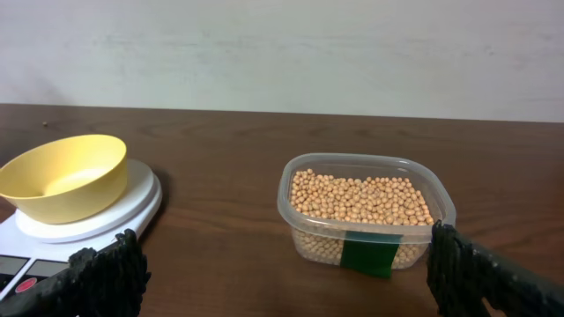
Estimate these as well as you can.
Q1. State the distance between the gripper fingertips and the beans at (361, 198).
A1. 21.4 centimeters

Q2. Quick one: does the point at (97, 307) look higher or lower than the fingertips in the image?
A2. lower

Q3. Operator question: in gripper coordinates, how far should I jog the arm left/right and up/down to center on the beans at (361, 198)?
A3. right 8.3 centimeters, down 8.8 centimeters

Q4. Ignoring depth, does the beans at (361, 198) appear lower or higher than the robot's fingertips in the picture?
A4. higher

